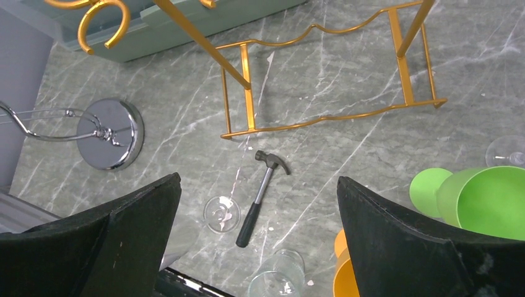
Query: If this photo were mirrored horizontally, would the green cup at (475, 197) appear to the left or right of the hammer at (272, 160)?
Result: Left.
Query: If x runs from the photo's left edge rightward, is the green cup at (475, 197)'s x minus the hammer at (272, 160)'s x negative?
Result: No.
